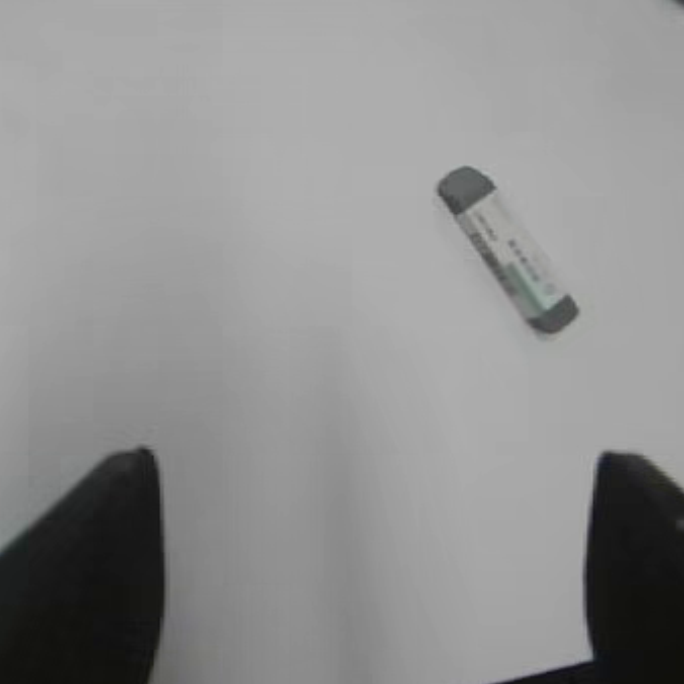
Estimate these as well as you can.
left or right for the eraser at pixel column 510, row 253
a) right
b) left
a)
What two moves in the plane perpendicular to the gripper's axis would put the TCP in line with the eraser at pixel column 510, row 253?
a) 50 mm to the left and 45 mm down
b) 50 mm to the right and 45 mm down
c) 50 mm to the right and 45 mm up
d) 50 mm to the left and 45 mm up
b)
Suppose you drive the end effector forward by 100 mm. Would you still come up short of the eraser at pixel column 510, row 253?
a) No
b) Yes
b)
